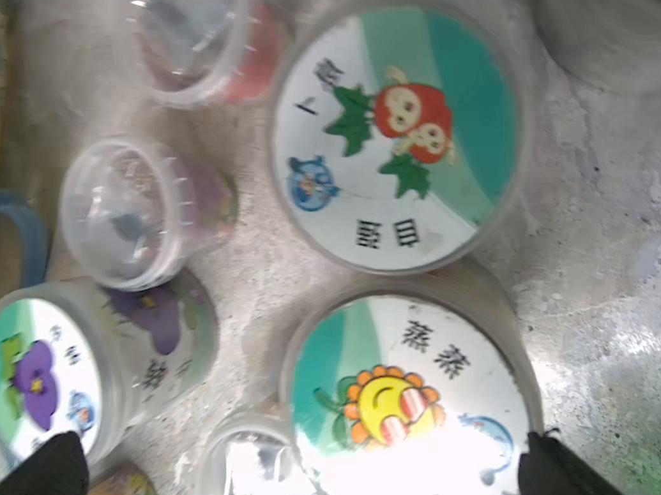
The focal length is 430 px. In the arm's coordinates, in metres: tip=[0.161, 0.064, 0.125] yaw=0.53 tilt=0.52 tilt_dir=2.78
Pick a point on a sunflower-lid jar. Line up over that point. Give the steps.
Sunflower-lid jar: at (406, 424)
Where the gripper would land: (356, 378)
Error right in the picture ≈ 0.016 m
Error up in the picture ≈ -0.010 m
Picture right, in the arm's axes = (cos(yaw), sin(yaw)) = (cos(0.53), sin(0.53)) = (0.863, 0.506)
Picture up, in the arm's axes = (-sin(yaw), cos(yaw)) = (-0.506, 0.863)
Move = error right * picture right + error up * picture up = 0.016 * (0.863, 0.506) + (-0.010) * (-0.506, 0.863) = (0.019, -0.001) m
Goal = tip + move = (0.161, 0.064) + (0.019, -0.001) = (0.180, 0.063) m
Length of the move = sqrt(0.019^2 + (-0.001)^2) = 0.019 m
Lined up before moving (within 0.02 m)? 0.019 < 0.02, so yes
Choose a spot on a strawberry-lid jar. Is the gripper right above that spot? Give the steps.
Strawberry-lid jar: at (398, 132)
Where the gripper would land: (356, 378)
Error right in the picture ≈ 0.011 m
Error up in the picture ≈ 0.072 m
Picture right, in the arm's axes = (cos(yaw), sin(yaw)) = (cos(0.53), sin(0.53)) = (0.863, 0.506)
Picture up, in the arm's axes = (-sin(yaw), cos(yaw)) = (-0.506, 0.863)
Move = error right * picture right + error up * picture up = 0.011 * (0.863, 0.506) + 0.072 * (-0.506, 0.863) = (-0.027, 0.068) m
Goal = tip + move = (0.161, 0.064) + (-0.027, 0.068) = (0.134, 0.132) m
Length of the move = sqrt((-0.027)^2 + 0.068^2) = 0.073 m
Lined up (within 0.02 m)? 0.073 >= 0.02, so no
